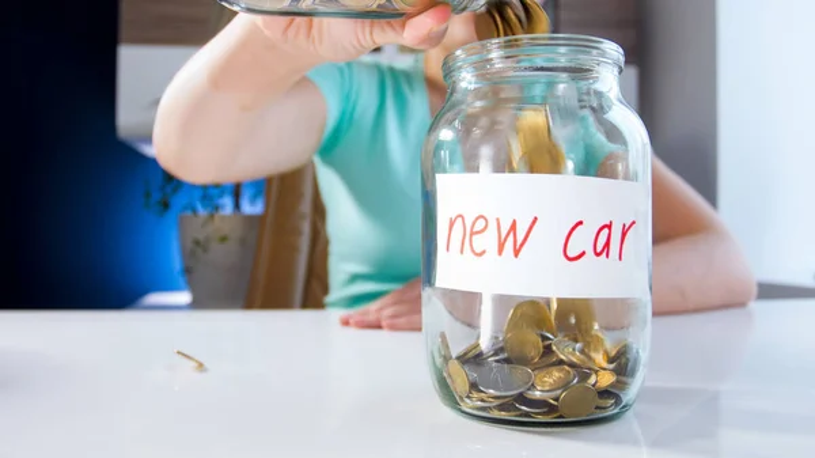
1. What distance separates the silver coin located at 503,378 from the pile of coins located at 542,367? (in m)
0.024 meters.
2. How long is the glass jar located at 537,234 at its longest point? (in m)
0.237 meters.
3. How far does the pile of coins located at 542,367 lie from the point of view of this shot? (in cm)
48.0 centimeters.
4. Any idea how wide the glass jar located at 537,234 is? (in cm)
13.7 centimeters.
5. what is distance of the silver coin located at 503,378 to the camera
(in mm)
478 millimeters.
